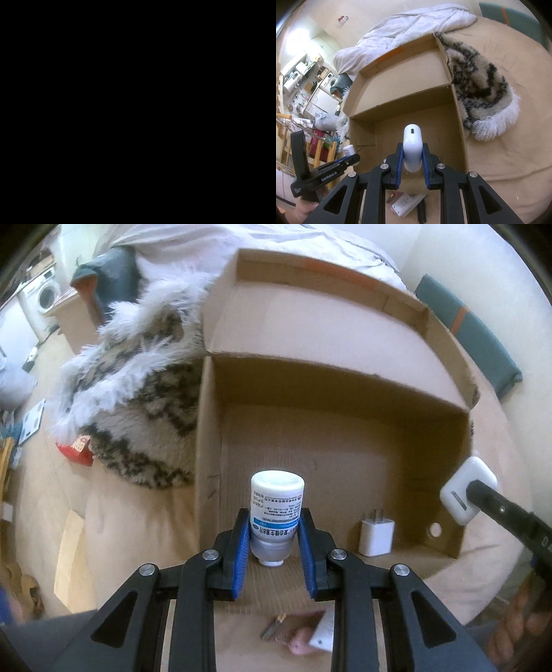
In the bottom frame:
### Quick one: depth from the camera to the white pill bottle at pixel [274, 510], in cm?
Roughly 9.6cm from the viewpoint.

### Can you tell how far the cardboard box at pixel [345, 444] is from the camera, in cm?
Looks like 24.1cm.

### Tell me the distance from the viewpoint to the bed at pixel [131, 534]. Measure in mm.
It's roughly 194mm from the lens.

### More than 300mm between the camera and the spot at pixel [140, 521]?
No

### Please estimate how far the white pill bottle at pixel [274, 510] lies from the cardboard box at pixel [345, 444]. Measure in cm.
It's about 17.2cm.

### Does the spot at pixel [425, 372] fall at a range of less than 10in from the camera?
Yes

